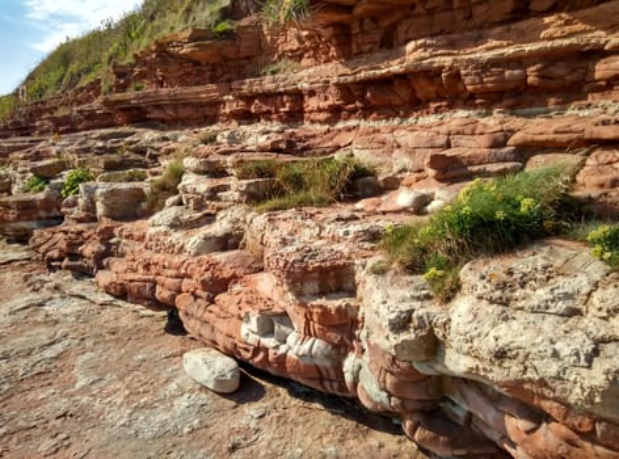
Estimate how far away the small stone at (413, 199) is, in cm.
536.3
